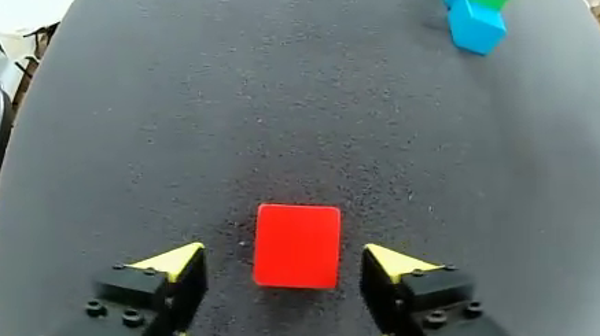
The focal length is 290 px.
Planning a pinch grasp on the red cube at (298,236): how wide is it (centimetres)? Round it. approximately 3 cm
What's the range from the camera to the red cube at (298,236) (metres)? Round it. approximately 0.10 m
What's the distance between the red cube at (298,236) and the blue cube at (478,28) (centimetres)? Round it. approximately 17 cm
